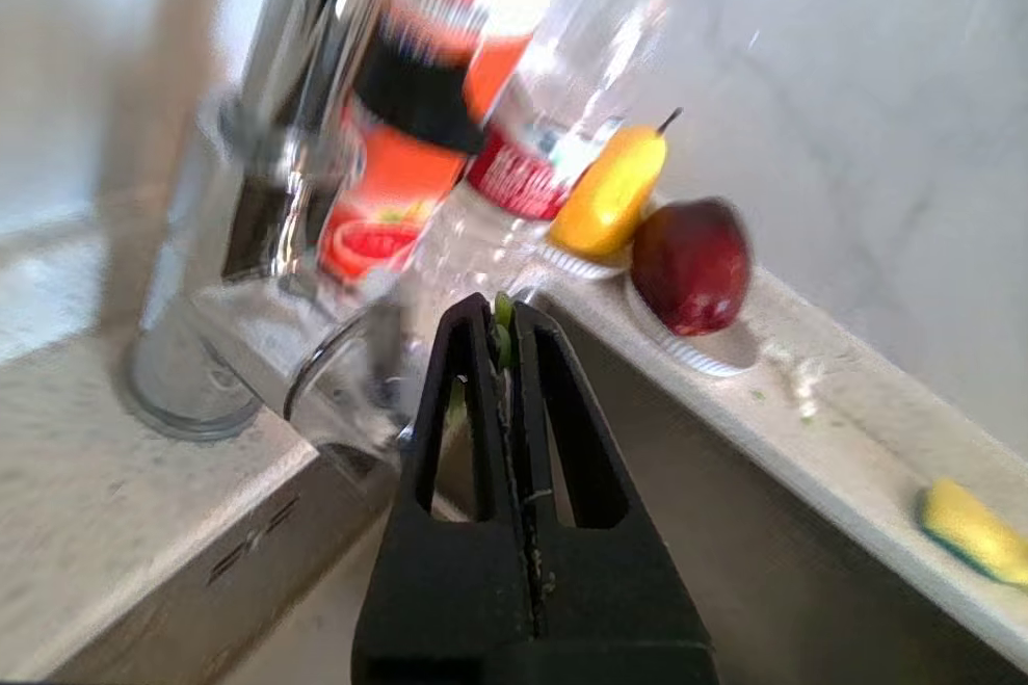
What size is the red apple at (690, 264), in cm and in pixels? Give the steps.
True size ~ 9.1 cm
Edges: (680, 202), (702, 334)
Apparent size = sqrt((702 - 680)**2 + (334 - 202)**2) = 134 px
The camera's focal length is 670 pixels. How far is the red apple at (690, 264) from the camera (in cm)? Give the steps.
Depth = focal length * true size / apparent size = 670 * 9.1 / 134 = 45.5 cm
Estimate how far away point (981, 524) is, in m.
0.438
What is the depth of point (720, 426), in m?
0.451
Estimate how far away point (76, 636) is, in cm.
19.0
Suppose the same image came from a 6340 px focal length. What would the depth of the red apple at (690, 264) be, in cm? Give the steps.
Depth = focal length * true size / apparent size = 6340 * 9.1 / 134 = 430.6 cm
